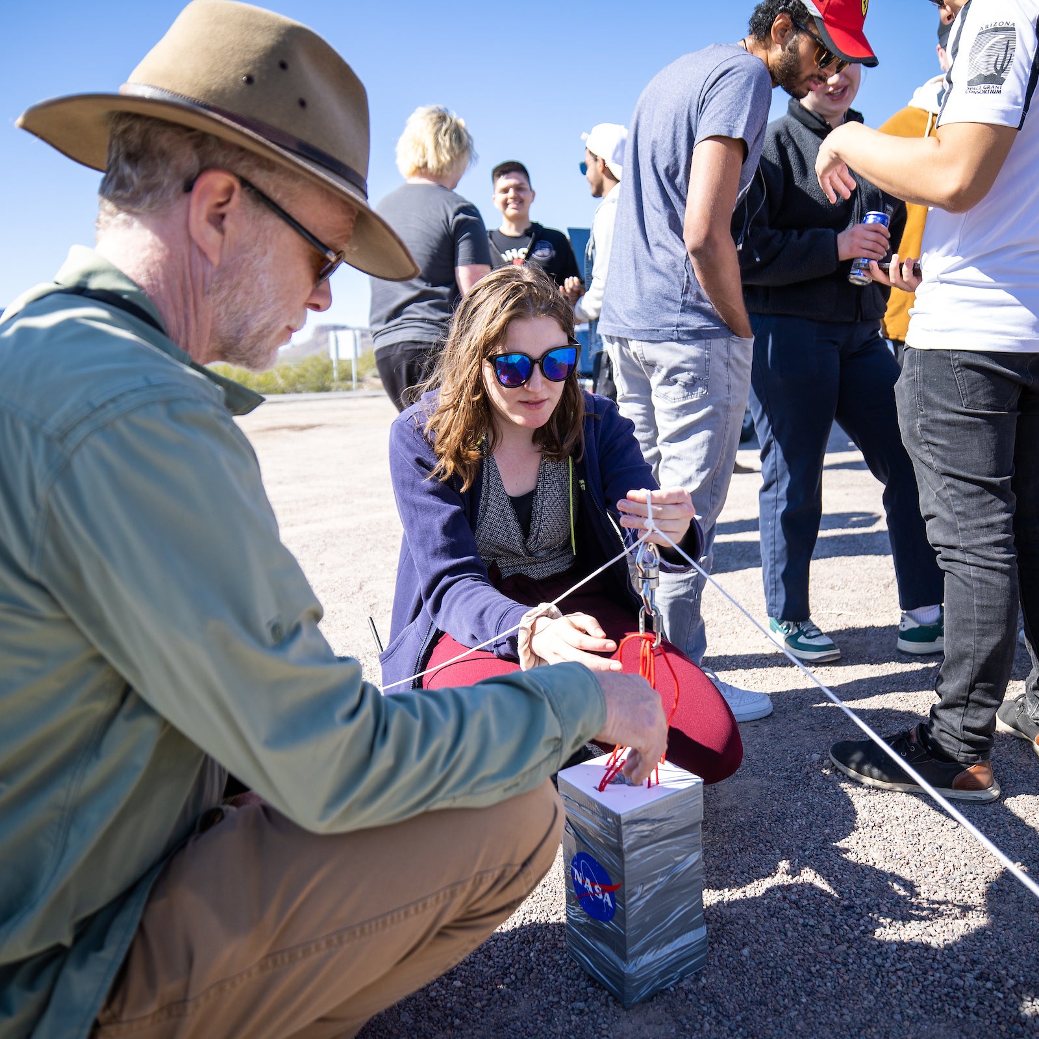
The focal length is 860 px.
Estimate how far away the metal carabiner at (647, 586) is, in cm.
199.7
